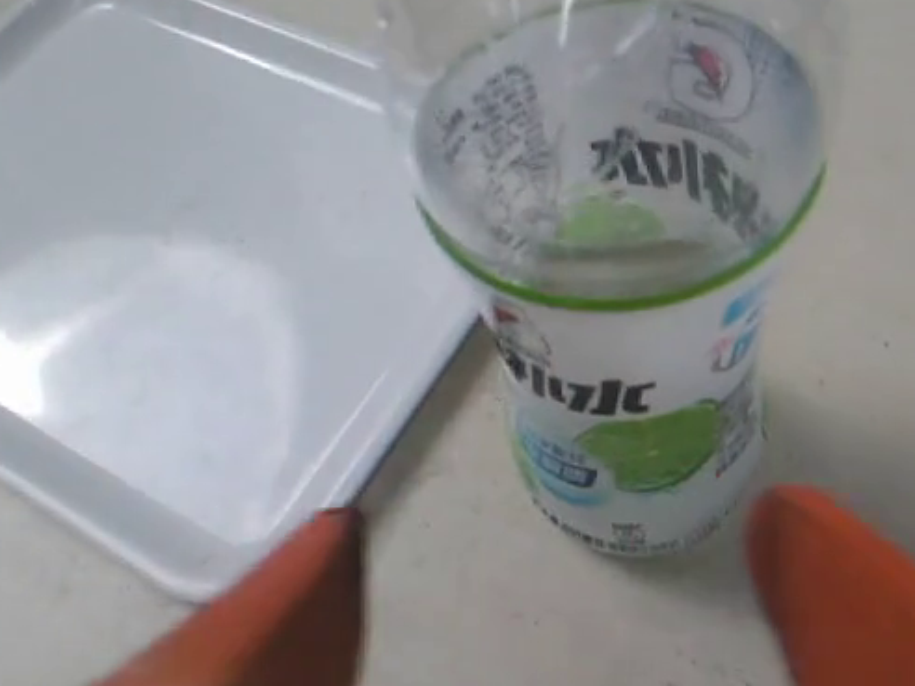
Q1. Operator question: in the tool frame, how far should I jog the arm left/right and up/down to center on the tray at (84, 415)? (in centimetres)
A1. left: 16.0 centimetres / down: 6.3 centimetres

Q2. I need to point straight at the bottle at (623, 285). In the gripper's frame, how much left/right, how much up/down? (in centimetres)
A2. right: 0.8 centimetres / up: 2.7 centimetres

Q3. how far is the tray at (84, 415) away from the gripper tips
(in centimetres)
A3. 24.8 centimetres

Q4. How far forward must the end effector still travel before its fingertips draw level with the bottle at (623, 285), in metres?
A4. 0.040 metres

